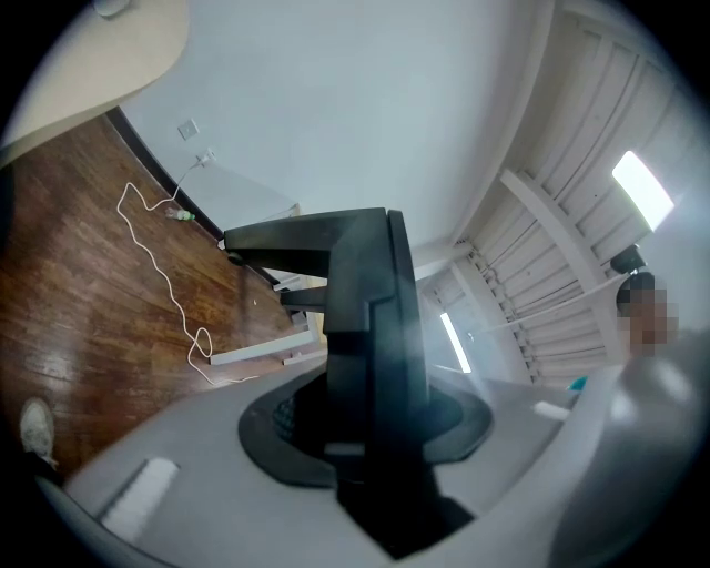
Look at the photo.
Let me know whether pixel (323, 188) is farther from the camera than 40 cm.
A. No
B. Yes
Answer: B. Yes
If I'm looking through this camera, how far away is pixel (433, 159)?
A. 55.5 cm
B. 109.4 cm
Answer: B. 109.4 cm
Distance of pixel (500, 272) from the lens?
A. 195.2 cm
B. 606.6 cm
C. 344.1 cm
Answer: A. 195.2 cm
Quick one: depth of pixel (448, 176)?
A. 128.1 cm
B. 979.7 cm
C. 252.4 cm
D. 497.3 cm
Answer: A. 128.1 cm
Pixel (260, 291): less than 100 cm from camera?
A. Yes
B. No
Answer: B. No
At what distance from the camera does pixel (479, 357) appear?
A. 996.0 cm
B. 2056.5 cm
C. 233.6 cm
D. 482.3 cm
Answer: C. 233.6 cm
